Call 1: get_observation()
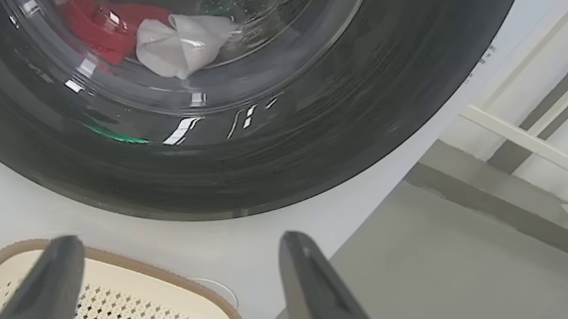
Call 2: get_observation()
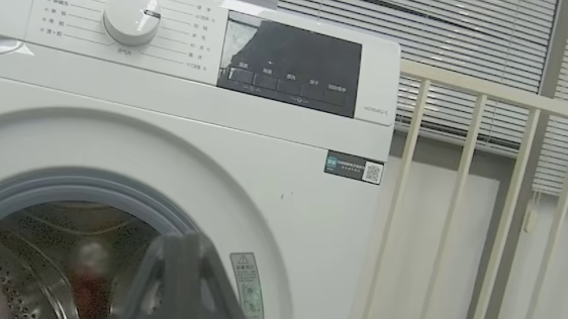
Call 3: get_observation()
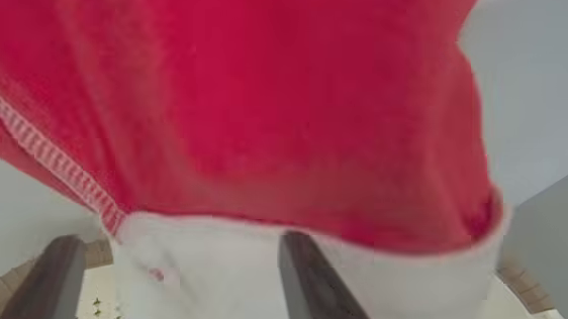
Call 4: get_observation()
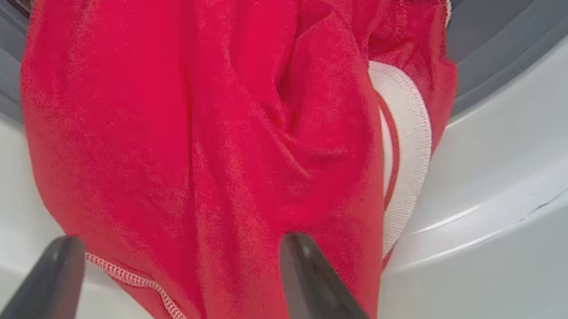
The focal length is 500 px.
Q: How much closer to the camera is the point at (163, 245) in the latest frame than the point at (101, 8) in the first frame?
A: 25.8 cm
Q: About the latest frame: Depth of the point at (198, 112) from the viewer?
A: 21.6 cm
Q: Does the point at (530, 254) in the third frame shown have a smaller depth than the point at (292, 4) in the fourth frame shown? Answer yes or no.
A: No
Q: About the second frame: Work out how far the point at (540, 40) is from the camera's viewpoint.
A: 174.5 cm
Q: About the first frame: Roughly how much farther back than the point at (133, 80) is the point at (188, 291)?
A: 9.6 cm
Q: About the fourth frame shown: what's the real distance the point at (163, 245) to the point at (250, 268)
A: 4.4 cm
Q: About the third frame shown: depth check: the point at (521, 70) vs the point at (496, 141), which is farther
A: The point at (496, 141)
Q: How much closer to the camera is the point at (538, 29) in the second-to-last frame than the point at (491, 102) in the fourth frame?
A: 6.8 cm
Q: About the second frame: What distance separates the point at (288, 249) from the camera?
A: 53.3 cm
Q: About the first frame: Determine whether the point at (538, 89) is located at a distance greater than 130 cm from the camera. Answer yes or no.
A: Yes
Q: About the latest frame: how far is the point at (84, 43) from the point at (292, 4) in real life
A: 9.8 cm
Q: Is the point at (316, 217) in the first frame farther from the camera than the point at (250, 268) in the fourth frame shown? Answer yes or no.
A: Yes
